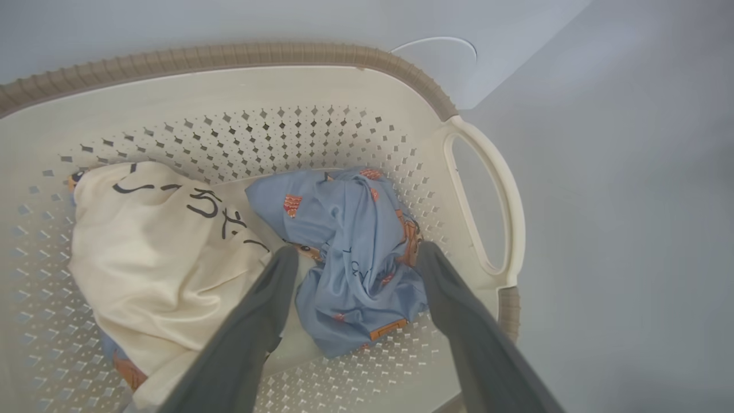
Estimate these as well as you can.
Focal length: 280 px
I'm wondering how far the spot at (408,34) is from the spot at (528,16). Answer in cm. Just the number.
8.9
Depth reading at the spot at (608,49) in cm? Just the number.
45.5
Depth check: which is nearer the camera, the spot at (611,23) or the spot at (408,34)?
spot at (408,34)
